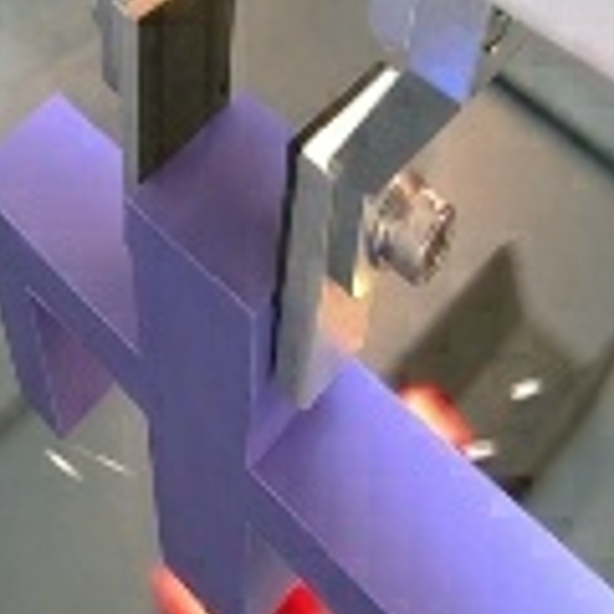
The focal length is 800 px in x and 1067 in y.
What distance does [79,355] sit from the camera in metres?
0.24

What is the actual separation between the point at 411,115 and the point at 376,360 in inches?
15.64

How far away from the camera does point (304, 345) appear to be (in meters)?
0.14

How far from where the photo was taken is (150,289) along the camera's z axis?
157 millimetres

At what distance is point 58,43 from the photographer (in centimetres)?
48.6

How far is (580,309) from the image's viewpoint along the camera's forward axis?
0.56 meters

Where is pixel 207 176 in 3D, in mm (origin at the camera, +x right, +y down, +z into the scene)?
(-19, -18, 154)

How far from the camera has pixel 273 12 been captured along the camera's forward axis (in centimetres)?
69.2

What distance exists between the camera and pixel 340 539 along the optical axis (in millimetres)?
159

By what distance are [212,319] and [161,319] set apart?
0.058ft

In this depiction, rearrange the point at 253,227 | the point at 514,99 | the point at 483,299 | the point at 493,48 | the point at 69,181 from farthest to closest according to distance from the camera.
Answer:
the point at 514,99, the point at 483,299, the point at 69,181, the point at 253,227, the point at 493,48

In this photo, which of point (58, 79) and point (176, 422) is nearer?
point (176, 422)

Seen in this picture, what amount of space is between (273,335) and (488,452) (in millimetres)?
361

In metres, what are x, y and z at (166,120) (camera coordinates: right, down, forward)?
(-0.026, -0.026, 0.151)

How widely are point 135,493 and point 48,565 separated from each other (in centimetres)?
5.8

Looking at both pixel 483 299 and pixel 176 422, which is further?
pixel 483 299

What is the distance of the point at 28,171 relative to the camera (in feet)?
0.66

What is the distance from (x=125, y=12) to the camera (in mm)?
135

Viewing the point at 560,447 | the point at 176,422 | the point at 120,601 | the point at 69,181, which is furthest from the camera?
the point at 560,447

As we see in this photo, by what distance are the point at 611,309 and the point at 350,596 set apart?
17.83 inches

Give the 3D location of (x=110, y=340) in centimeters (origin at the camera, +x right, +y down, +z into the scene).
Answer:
(-4.6, 0.6, 18.2)

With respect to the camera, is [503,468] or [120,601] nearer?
[120,601]

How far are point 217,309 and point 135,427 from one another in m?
0.34
